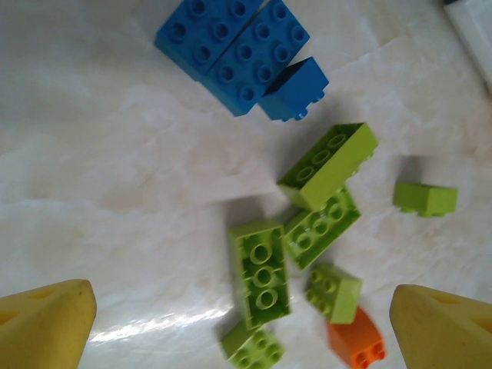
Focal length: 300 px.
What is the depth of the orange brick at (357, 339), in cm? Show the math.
Real size ≈ 4.1 cm
Endpoints: (332, 351), (378, 330)
Size in pixels = sqrt((378 - 332)^2 + (351 - 330)^2) = 51 px
Depth = focal length * real size / size in pixels = 300 * 4.1 / 51 = 24.1 cm
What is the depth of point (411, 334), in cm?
8.4
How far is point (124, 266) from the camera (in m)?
0.18
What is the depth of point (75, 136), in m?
0.16
